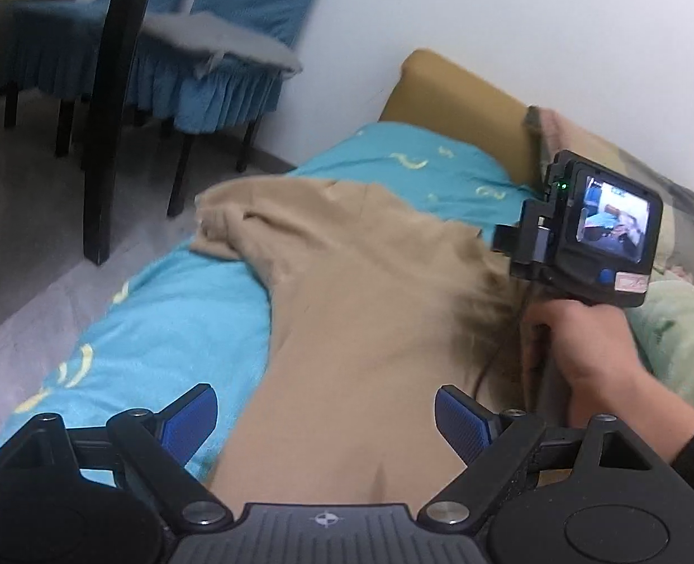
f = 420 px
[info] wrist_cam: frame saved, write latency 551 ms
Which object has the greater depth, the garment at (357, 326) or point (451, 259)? point (451, 259)
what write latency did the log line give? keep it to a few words 551 ms
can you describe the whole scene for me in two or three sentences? a tan garment is spread out on a bed with a patterned blue sheet, and two black gripper jaws with blue pads show at the bottom. on the right a hand holds a black handheld device with a lit screen. chairs with blue frilled covers stand on a grey floor at the upper left.
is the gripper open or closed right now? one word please open
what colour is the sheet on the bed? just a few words bright blue with yellow marks
